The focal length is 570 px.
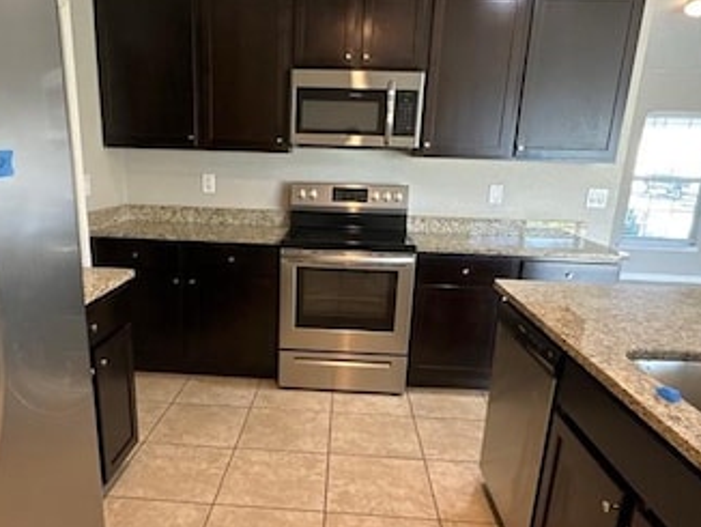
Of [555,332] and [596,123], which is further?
[596,123]

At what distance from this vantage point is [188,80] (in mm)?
3446

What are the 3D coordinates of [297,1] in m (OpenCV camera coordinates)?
(-0.32, -1.46, 3.38)

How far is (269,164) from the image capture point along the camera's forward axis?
382cm

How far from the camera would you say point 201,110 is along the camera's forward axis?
3483mm

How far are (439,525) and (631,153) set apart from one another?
548 centimetres

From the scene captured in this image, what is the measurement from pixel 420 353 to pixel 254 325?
1.01 metres

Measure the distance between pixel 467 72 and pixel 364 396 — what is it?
1.98 m

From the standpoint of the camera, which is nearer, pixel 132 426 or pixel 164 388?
pixel 132 426

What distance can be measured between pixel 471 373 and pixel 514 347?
1.36 metres

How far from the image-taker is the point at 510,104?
11.5ft

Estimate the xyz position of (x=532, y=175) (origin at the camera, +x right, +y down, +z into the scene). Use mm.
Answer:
(1150, -539, 3880)

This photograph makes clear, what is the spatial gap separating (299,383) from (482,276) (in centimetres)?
124

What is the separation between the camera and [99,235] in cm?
324

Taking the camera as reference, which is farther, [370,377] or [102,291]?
[370,377]

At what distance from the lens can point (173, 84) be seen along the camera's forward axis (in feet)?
11.3

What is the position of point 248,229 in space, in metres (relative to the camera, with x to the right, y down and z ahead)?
(-0.67, -0.20, 3.64)

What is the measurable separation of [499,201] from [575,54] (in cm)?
92

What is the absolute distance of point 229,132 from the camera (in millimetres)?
3504

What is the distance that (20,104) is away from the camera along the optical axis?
1146mm

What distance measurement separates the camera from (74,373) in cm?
138

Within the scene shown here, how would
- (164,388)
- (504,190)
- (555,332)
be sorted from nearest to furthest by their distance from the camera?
(555,332) → (164,388) → (504,190)

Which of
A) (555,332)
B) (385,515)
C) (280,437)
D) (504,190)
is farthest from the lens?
(504,190)
